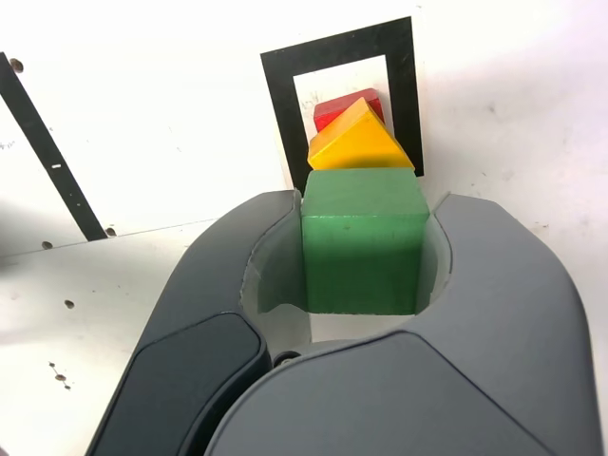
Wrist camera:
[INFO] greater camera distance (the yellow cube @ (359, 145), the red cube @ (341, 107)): the red cube
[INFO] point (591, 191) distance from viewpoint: 27.4cm
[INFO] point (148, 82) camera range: 25.5cm
